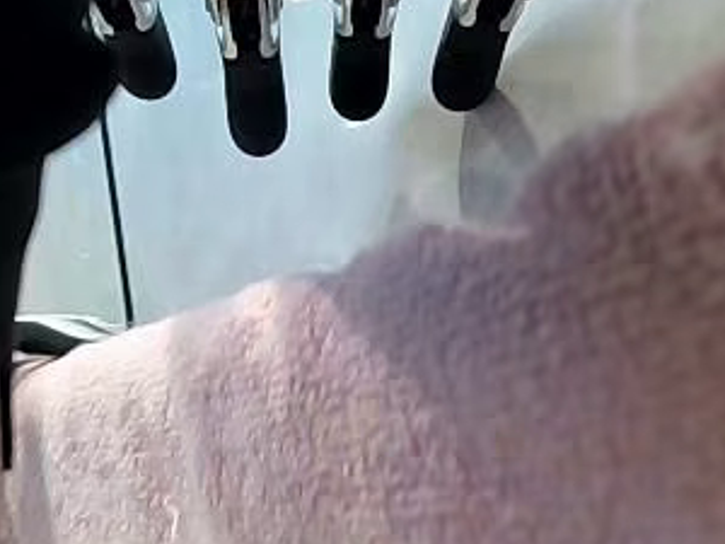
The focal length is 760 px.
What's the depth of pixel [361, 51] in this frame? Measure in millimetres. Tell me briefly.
In this image, the depth of pixel [361, 51] is roughly 190 millimetres.
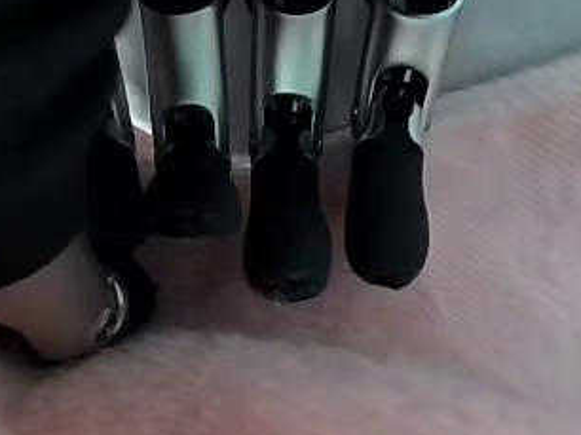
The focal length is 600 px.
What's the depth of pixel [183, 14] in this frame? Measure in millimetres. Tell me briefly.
In this image, the depth of pixel [183, 14] is roughly 106 millimetres.
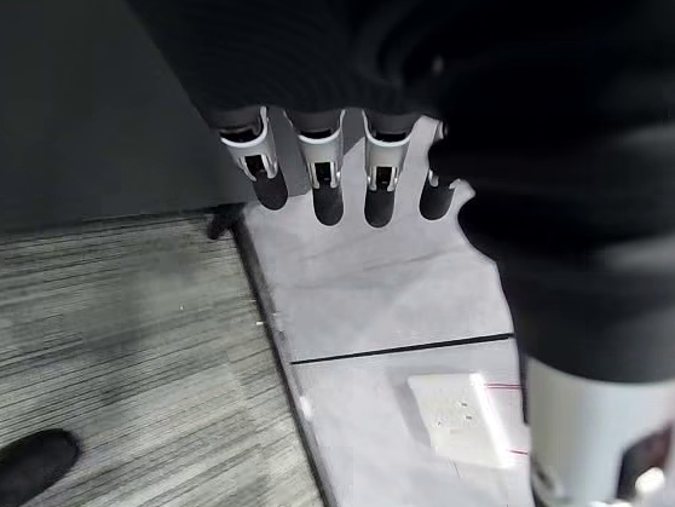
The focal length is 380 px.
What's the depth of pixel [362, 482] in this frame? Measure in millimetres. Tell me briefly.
In this image, the depth of pixel [362, 482] is roughly 554 millimetres.
